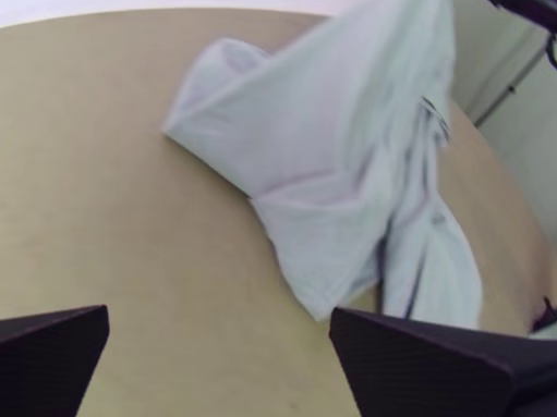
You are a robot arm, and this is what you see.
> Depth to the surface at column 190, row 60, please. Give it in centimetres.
42.1
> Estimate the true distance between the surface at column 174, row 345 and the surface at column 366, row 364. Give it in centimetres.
19.1
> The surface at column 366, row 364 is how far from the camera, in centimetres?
8.9
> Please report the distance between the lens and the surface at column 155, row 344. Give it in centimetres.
23.9
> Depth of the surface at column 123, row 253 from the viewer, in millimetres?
264
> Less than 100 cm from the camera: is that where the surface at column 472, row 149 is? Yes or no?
yes
